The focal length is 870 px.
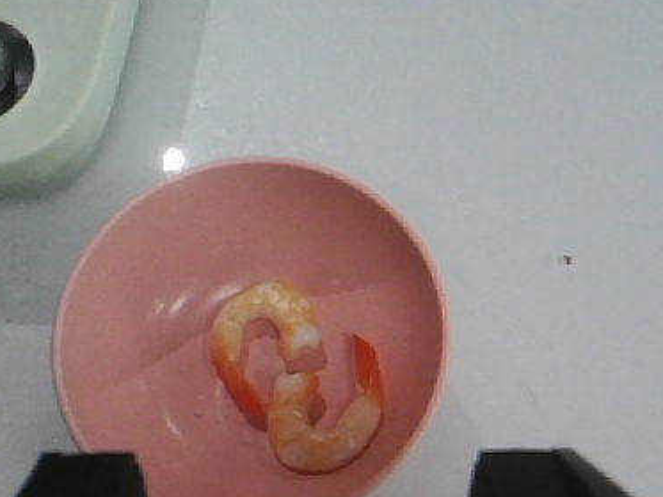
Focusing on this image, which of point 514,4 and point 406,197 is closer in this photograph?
point 406,197

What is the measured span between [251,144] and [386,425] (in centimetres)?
14.9

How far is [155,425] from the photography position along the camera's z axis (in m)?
0.322

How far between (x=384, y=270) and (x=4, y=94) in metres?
0.161

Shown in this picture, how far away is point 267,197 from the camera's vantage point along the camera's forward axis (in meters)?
0.329

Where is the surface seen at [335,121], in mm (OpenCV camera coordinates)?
(1, -57, 399)

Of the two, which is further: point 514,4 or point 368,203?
point 514,4

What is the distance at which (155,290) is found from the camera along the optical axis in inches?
13.08

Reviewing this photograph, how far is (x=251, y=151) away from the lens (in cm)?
39.4

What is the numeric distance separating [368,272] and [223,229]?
5.8 centimetres

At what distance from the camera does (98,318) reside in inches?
12.22

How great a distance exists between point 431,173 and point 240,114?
91 mm

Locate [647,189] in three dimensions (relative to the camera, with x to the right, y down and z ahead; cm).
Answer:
(13.3, -2.5, 38.0)

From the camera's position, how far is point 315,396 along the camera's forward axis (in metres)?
0.328

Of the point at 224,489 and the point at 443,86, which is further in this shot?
the point at 443,86

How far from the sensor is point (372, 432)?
1.031ft

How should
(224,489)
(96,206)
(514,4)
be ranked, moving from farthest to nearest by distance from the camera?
(514,4)
(96,206)
(224,489)

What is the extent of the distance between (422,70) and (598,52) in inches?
3.15

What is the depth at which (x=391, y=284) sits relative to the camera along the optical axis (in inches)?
12.73

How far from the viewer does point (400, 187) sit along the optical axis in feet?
1.259

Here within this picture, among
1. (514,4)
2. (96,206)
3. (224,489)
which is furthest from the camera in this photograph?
(514,4)

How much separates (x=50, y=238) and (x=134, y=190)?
4.2 centimetres

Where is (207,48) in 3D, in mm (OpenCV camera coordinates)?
(-59, -95, 419)
